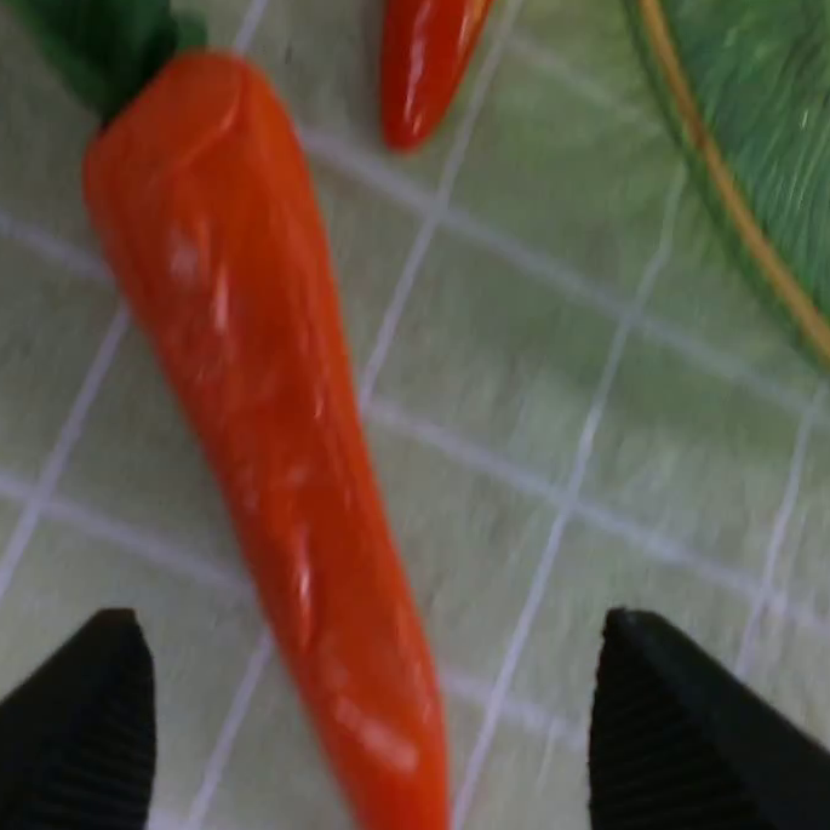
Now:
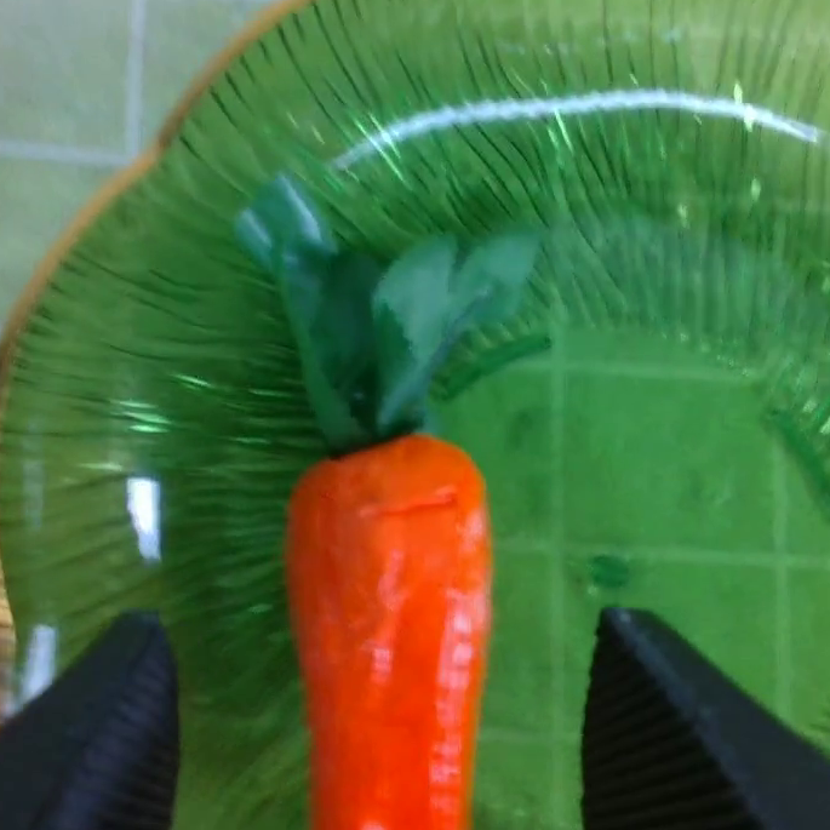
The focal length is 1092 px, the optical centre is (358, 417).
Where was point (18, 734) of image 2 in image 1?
on the gripper
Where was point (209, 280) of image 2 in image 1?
out of view
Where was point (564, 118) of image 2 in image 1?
out of view
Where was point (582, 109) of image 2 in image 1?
out of view
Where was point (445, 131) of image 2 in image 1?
out of view
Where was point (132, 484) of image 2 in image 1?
out of view
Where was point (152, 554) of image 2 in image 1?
out of view
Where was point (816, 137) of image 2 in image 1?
out of view
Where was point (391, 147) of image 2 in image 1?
out of view
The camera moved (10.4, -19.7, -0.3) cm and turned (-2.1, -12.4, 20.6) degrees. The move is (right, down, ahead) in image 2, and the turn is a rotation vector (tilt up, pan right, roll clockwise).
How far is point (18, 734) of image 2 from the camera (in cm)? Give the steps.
Same point in image 1: it moves with the camera, so can't triangulate
Estimated depth ≈ 8.8 cm
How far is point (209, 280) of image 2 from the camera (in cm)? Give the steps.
Same point in image 1: out of view, so can't triangulate
Estimated depth ≈ 21.4 cm
